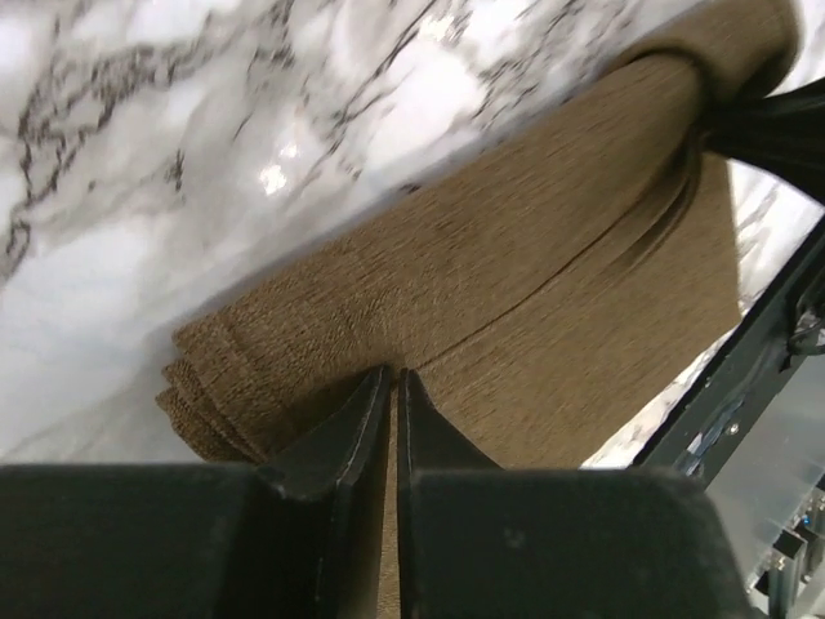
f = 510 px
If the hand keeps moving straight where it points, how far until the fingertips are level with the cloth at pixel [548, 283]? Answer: approximately 47 mm
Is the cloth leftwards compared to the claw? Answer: no
